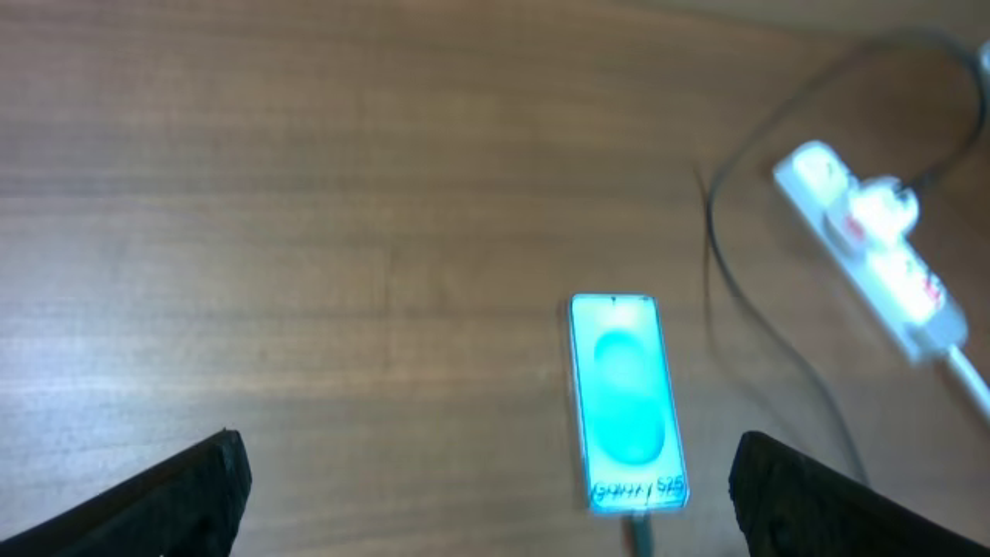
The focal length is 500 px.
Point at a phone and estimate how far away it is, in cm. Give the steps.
Position in the image: (624, 392)
Endpoints: (608, 294), (641, 512)
Apparent size = sqrt((641 - 608)^2 + (512 - 294)^2) = 220 px
Actual size: about 14.9 cm
Distance = focal length * actual size / apparent size = 500 * 14.9 / 220 = 33.9 cm
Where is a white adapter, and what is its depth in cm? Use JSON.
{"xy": [860, 215], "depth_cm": 41.0}
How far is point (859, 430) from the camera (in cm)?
39.3
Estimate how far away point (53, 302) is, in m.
0.295
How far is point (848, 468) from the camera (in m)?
0.378
